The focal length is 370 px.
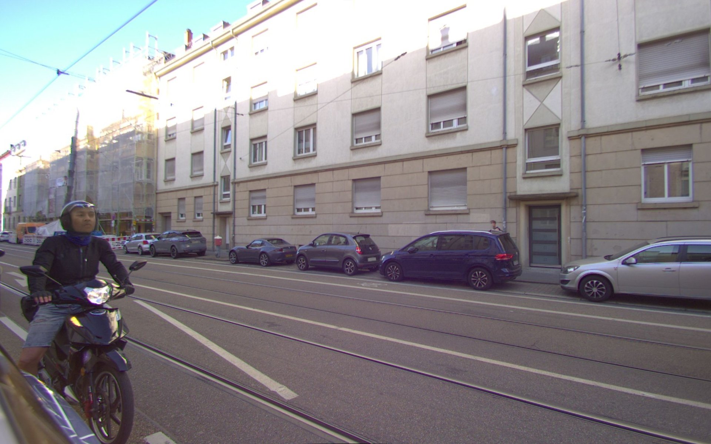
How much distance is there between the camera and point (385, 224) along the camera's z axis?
1694cm

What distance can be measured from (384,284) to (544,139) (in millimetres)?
9896

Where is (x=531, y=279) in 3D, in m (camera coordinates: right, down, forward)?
(5.62, 1.78, 11.41)

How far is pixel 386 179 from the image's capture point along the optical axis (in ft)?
55.5

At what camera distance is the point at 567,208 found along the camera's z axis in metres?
12.5

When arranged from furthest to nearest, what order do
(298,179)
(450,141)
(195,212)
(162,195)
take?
(162,195)
(195,212)
(298,179)
(450,141)

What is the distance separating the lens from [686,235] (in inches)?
341

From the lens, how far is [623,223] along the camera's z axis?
11492mm

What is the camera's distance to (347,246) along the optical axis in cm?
1359

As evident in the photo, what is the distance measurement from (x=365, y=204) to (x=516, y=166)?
7.00m

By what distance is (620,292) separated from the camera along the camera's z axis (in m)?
8.42

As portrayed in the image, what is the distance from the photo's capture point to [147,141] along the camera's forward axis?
31.8 m

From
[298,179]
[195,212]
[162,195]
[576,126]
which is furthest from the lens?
[162,195]

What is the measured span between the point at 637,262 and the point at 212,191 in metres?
24.1

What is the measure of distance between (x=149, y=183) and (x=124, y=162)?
275 cm

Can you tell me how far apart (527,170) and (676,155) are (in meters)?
4.07

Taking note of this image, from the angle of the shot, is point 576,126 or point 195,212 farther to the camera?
point 195,212

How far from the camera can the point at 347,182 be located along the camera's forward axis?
18341 millimetres

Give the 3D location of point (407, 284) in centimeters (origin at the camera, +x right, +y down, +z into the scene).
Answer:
(176, 190, 1139)

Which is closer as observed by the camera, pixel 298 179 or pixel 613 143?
pixel 613 143

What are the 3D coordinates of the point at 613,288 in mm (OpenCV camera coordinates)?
(6070, 1525, 8508)

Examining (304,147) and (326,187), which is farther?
(304,147)

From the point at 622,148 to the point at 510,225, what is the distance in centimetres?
406
